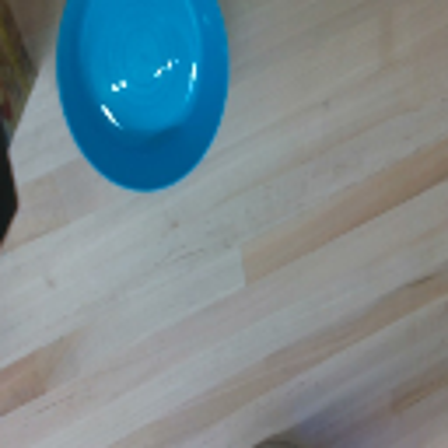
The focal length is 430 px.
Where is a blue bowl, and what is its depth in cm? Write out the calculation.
Position in the image: (145, 85)
Endpoints: (61, 96), (225, 96)
Span in pixels = 225 - 61 = 164 px
Actual span ~ 13.0 cm
Distance = focal length * actual span / span in pixels = 430 * 13.0 / 164 = 34.1 cm
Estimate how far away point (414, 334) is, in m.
0.509
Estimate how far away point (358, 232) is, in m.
0.449
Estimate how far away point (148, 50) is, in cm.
36.5
